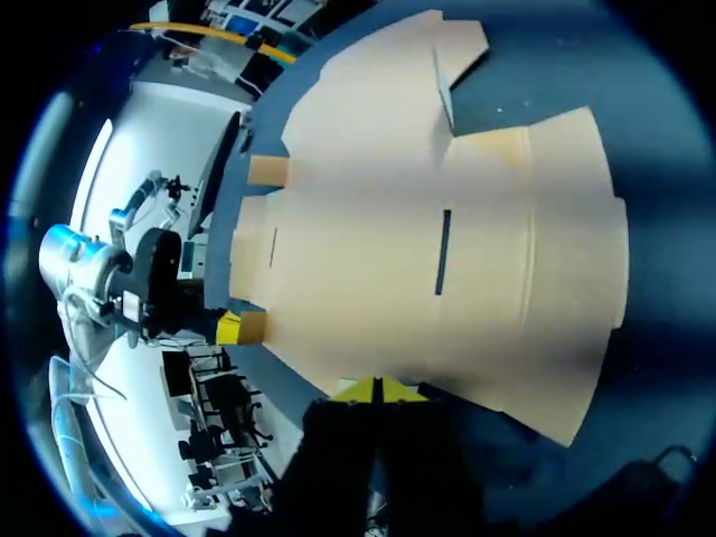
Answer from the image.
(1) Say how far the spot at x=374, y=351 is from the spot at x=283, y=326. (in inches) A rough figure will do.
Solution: Roughly 4 in
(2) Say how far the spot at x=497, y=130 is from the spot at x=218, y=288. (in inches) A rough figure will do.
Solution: Roughly 20 in
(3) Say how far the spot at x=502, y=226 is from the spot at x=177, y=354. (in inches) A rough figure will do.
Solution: Roughly 82 in
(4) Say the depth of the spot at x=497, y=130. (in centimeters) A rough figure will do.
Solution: Roughly 9 cm
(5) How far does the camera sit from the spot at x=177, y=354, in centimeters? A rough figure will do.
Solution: Roughly 131 cm
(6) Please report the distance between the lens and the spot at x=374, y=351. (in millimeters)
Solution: Roughly 139 mm
